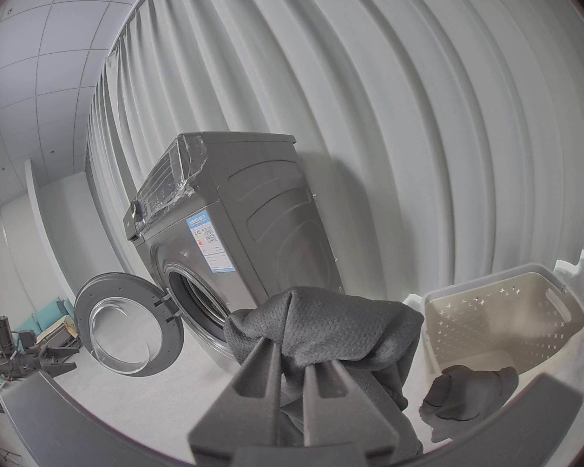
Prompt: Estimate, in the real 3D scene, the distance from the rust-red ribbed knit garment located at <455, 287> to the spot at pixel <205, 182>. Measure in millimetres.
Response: Not in view.

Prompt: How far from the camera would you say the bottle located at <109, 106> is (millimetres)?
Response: Not in view.

